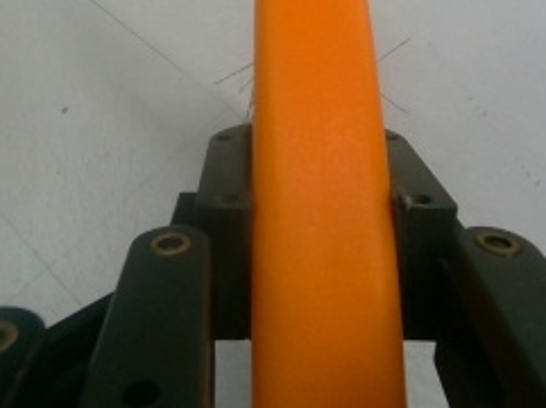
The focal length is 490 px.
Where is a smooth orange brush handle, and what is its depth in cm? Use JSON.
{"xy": [325, 323], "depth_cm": 7.0}
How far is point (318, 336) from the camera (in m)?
0.07
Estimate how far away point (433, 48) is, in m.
0.22
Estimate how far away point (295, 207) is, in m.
0.08
